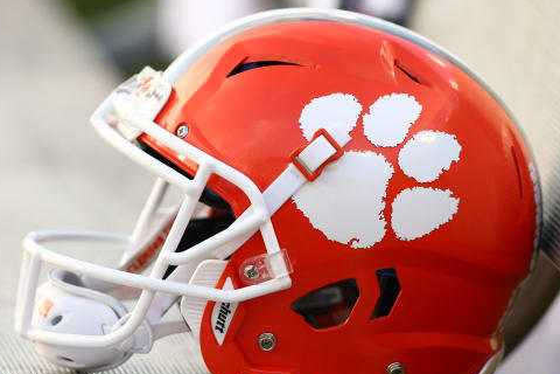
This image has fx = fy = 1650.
I need the actual distance from the football helmet at (x=305, y=220) to the helmet ear hole at (x=328, y=304), not the on-screen one. Measure in m.
0.127 m.

What's the camera depth reading for the football helmet at (x=305, y=220), in m?
1.040 m.

The spot at pixel (x=470, y=246) from the spot at pixel (x=260, y=188), distance, in m?
0.142 m.

How much distance separates the camera from the helmet ear hole at (x=328, y=304), in m?
1.151 m.

How far is the spot at pixel (x=260, y=188) from where the picture was taken, in m?
1.039 m.

Judge whether the spot at pixel (x=470, y=246) lies more than 0.44 m away from the camera. (yes/no)
Yes.

If I'm looking through this camera, how far away is the spot at pixel (x=323, y=185), in m?
1.039 m.

How far are the spot at pixel (x=323, y=185) and the spot at pixel (x=170, y=124) from each other, in m?
0.106 m.

